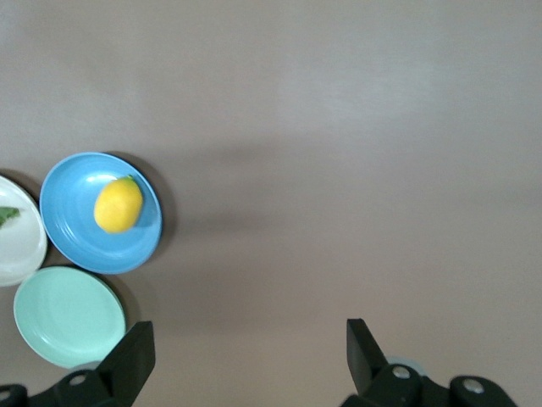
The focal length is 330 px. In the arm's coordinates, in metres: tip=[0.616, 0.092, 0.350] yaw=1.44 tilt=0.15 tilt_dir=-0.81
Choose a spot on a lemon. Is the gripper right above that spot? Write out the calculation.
Lemon: at (117, 204)
Going straight down, the gripper lands at: (285, 189)
Gap right in the picture ≈ -0.241 m
Gap up in the picture ≈ -0.011 m
Picture right, in the arm's axes = (cos(yaw), sin(yaw)) = (cos(1.44), sin(1.44)) = (0.130, 0.991)
Picture up, in the arm's axes = (-sin(yaw), cos(yaw)) = (-0.991, 0.130)
Move = gap right * picture right + gap up * picture up = -0.241 * (0.130, 0.991) + (-0.011) * (-0.991, 0.130) = (-0.020, -0.240) m
New position = tip + move = (0.616, 0.092) + (-0.020, -0.240) = (0.596, -0.148) m
Distance to move = sqrt((-0.020)^2 + (-0.240)^2) = 0.241 m
Lined up (within 0.02 m)? 0.241 >= 0.02, so no
